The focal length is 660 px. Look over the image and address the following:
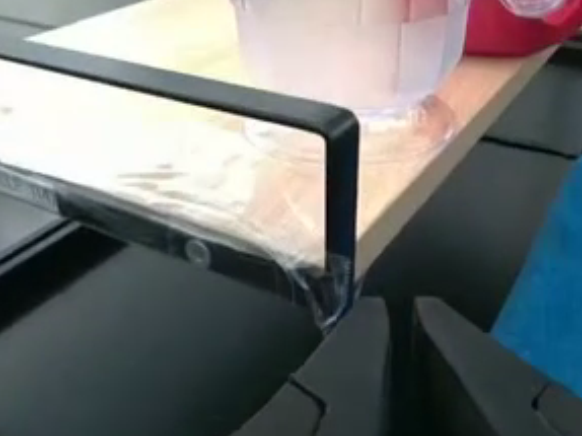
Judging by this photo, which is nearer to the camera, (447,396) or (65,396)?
(447,396)

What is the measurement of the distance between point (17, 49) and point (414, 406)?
0.22m

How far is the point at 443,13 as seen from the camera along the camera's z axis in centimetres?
16.5

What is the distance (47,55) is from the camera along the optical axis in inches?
6.40

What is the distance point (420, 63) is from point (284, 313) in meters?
0.21

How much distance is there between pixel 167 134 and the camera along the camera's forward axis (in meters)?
0.20

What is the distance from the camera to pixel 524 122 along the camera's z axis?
0.55 meters

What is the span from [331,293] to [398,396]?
0.582 ft

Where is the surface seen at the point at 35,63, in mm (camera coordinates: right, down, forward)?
(-60, -36, 159)

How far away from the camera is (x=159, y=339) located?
1.137 feet

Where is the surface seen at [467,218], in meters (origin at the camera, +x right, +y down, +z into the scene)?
(0.117, 0.000, 0.426)

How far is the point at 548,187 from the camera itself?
45.3 cm

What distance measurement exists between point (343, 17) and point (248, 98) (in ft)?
0.13

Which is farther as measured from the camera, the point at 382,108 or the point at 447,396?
the point at 382,108

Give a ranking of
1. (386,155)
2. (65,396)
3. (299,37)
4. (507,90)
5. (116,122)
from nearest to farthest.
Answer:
(299,37) → (386,155) → (116,122) → (507,90) → (65,396)

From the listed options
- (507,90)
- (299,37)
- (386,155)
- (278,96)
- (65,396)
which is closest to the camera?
(278,96)

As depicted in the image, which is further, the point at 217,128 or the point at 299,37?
the point at 217,128

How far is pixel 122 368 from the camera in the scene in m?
0.33

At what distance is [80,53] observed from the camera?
0.529 feet

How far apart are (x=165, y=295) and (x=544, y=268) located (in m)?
0.21

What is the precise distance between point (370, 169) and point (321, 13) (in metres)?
0.04

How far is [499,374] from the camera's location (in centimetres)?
7.5

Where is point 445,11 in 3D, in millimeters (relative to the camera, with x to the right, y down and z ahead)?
(40, -53, 165)
